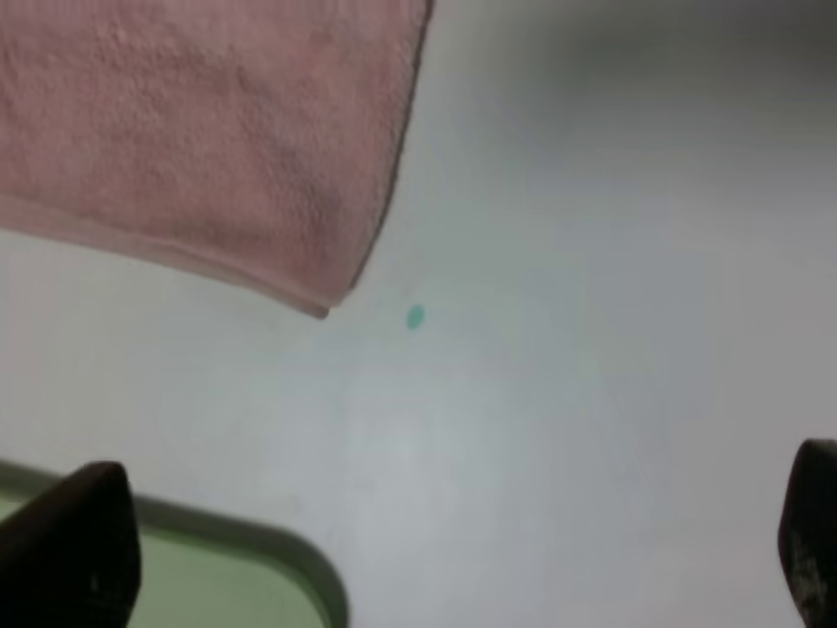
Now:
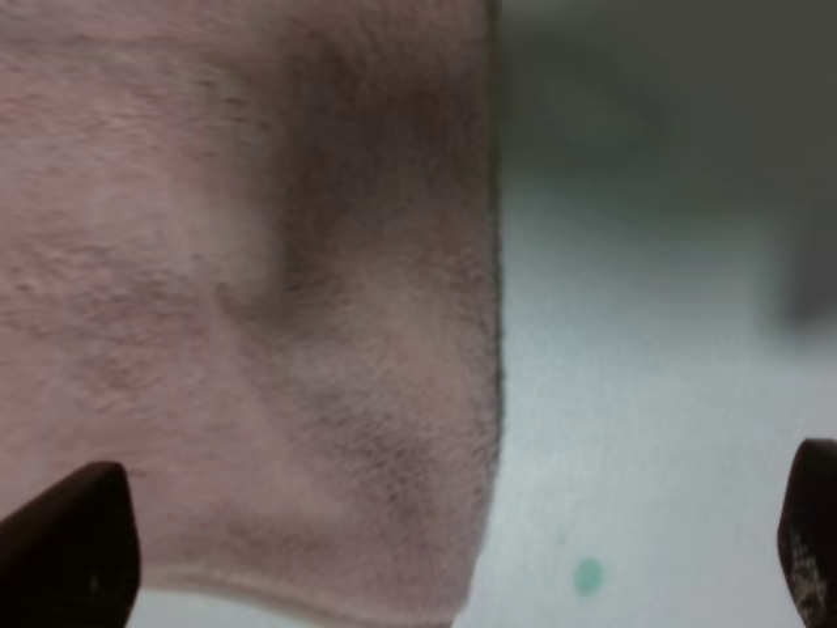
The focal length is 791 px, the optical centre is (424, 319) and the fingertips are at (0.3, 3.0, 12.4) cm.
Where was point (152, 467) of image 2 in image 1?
[166, 172]
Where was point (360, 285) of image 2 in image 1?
[326, 87]
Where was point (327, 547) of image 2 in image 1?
[267, 238]
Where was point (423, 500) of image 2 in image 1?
[330, 227]
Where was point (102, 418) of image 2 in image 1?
[144, 128]
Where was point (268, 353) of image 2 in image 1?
[259, 116]
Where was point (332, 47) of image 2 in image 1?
out of view
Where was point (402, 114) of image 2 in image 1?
out of view
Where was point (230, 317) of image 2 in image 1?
[242, 88]
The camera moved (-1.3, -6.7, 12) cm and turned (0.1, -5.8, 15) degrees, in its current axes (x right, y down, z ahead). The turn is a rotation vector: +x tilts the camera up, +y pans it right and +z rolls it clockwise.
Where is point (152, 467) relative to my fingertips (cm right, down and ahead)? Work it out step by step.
Match in image 1: (166, 172)
Lens distortion: small
Without the rotation = (166, 172) rotated by (-0.1, 5.8, -15) degrees = (223, 237)
Shift in y = 237 − 467 = -230 px
Pixels from centre = 237 − 319 = -82 px
Depth = (focal length × move down − pixels from centre × move ahead) / shift = (791 × (-6.7) − (-82) × 12) / (-230) = (-5299.7 − (-984)) / (-230) = -4315.7 / (-230) = 18.8 cm
Right of the camera = (x − centre x) × depth / focal length = (152 − 424) × 18.8 / 791 = -6.5 cm
Down from the camera = (y − centre y) × depth / focal length = (467 − 319) × 18.8 / 791 = 3.5 cm
Offset = (right, down, depth) − fingertips = (-6.5, 3.5, 18.8) − (0.3, 3.0, 12.4) = (-6.8, 0.5, 6.4) cm
Between the fingers? no
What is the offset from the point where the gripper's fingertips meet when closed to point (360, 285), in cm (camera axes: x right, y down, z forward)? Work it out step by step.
Match in image 1: (326, 87)
Lens distortion: small
Without the rotation = (326, 87) rotated by (-0.1, 5.8, -15) degrees = (350, 114)
Shift in y = 114 − 285 = -171 px
Pixels from centre = 114 − 319 = -205 px
Depth = (focal length × move down − pixels from centre × move ahead) / shift = (791 × (-6.7) − (-205) × 12) / (-171) = (-5299.7 − (-2460)) / (-171) = -2839.7 / (-171) = 16.6 cm
Right of the camera = (x − centre x) × depth / focal length = (360 − 424) × 16.6 / 791 = -1.3 cm
Down from the camera = (y − centre y) × depth / focal length = (285 − 319) × 16.6 / 791 = -0.7 cm
Offset = (right, down, depth) − fingertips = (-1.3, -0.7, 16.6) − (0.3, 3.0, 12.4) = (-1.6, -3.7, 4.2) cm
Between the fingers? no
